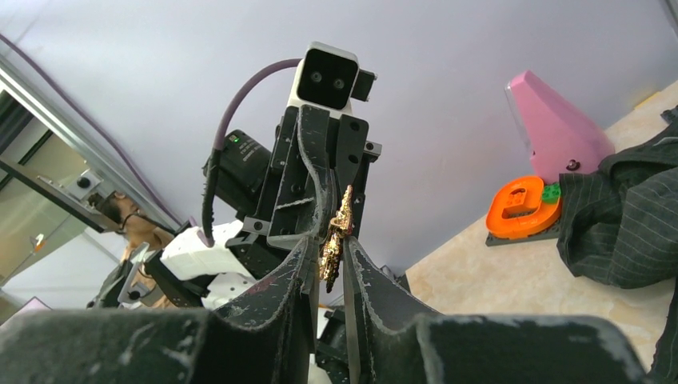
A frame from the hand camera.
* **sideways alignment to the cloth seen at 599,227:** 31.8 cm right.
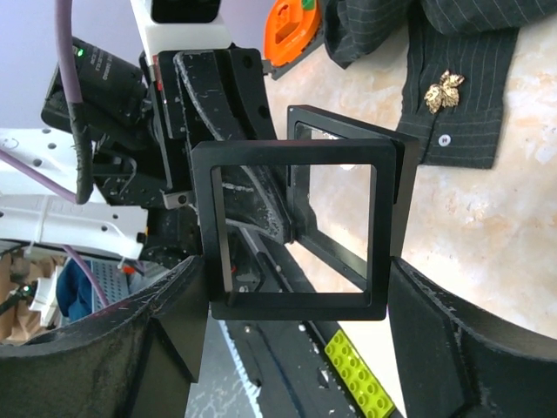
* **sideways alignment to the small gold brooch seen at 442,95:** 13.9 cm right.
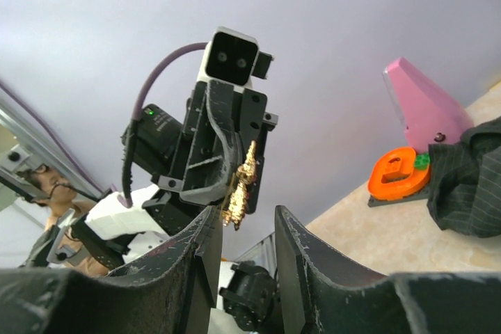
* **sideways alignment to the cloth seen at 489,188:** 28.3 cm right.
